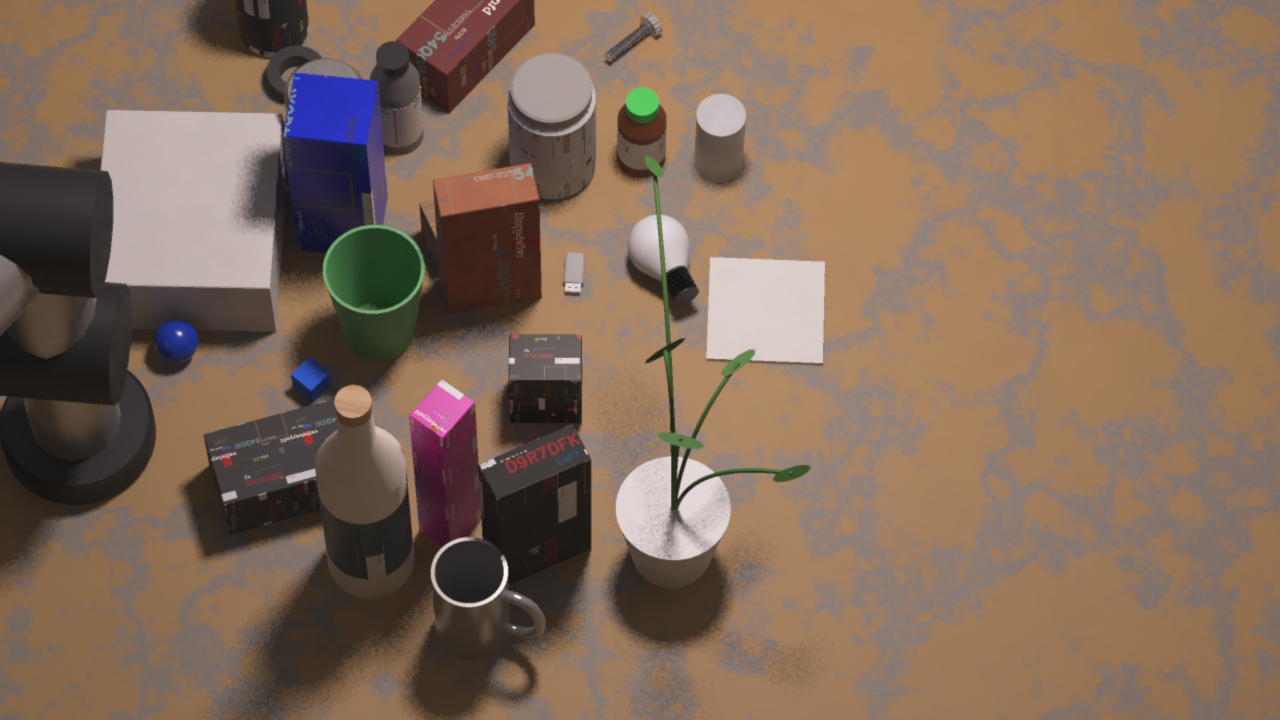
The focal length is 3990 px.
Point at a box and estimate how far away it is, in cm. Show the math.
Pixel: (545, 378)
Opposite edges: (508, 378), (581, 378)
Size in pixels = 581 - 508 = 73 px
Actual size ≈ 6.4 cm
Distance from the camera = focal length × actual size / size in pixels = 3990 × 6.4 / 73 = 349.8 cm
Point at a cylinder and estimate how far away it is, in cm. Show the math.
Pixel: (719, 137)
Opposite edges: (695, 136), (744, 139)
Size in pixels = √((744 - 695)² + (139 - 136)²) = 49 px
Actual size ≈ 4.5 cm
Distance from the camera = focal length × actual size / size in pixels = 3990 × 4.5 / 49 = 366.4 cm
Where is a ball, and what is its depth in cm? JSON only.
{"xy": [176, 341], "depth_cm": 357.0}
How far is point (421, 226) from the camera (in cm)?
366.0
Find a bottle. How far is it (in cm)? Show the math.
Pixel: (364, 501)
Opposite edges: (319, 495), (407, 487)
Size in pixels = √((407 - 319)² + (495 - 487)²) = 88 px
Actual size ≈ 7.3 cm
Distance from the camera = focal length × actual size / size in pixels = 3990 × 7.3 / 88 = 331.0 cm
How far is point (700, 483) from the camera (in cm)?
345.1
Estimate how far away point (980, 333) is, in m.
3.625
